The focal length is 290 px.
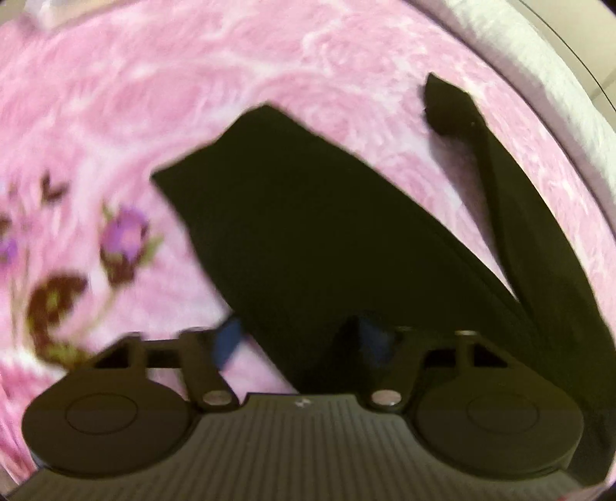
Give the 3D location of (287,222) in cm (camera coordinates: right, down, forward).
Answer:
(-0.9, -1.2, 16.2)

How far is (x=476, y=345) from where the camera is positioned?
79 millimetres

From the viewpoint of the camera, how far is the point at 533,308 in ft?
0.556

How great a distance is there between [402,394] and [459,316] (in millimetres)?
124

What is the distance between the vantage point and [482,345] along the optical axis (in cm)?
7.8

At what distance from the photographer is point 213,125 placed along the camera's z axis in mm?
187

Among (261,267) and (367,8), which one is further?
(367,8)

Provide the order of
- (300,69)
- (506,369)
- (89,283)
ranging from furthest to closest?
1. (300,69)
2. (89,283)
3. (506,369)

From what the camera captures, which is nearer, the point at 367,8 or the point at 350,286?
the point at 350,286

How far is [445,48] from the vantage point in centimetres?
38.1

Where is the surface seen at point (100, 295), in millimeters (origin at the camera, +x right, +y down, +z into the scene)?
(-109, 28, 126)

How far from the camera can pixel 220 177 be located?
0.164 m

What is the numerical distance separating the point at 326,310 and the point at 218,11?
34.1 cm

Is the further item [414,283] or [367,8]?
[367,8]

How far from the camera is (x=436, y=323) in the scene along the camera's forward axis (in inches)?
6.09

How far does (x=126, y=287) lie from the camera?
0.434 feet

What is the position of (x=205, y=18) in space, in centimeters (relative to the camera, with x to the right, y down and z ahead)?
(-10.8, -25.2, 23.2)

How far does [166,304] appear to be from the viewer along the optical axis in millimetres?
135

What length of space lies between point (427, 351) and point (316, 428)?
0.155ft

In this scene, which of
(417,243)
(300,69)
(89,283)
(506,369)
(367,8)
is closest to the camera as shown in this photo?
(506,369)

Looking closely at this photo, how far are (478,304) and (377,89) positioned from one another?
0.231 metres

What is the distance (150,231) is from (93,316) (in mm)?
59

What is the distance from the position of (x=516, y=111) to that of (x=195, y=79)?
546mm
